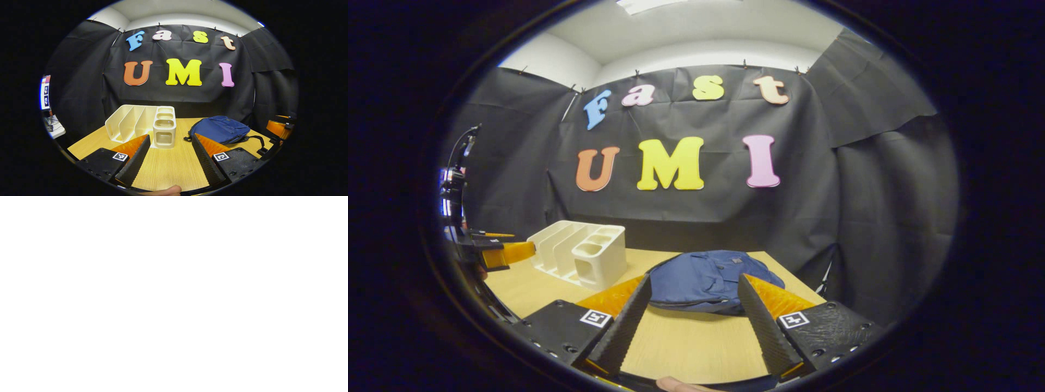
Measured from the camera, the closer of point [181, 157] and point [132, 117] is point [181, 157].
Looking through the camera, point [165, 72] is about 77.9 cm away.
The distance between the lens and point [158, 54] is 76.3 cm.
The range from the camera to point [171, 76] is 77.7 cm.
